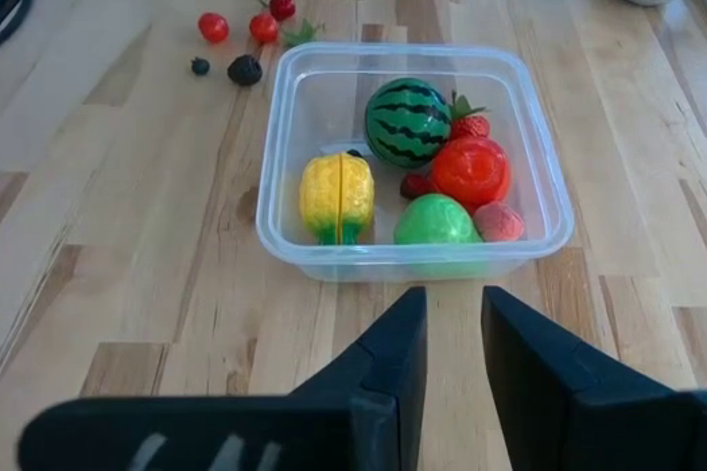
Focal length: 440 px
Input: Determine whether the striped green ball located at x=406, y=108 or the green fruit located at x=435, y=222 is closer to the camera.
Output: The green fruit.
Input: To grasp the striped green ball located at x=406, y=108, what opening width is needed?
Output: Roughly 6.0 centimetres.
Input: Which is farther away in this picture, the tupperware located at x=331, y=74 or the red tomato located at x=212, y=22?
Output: The red tomato.
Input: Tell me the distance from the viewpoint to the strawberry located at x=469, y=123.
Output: Roughly 32.3 centimetres.
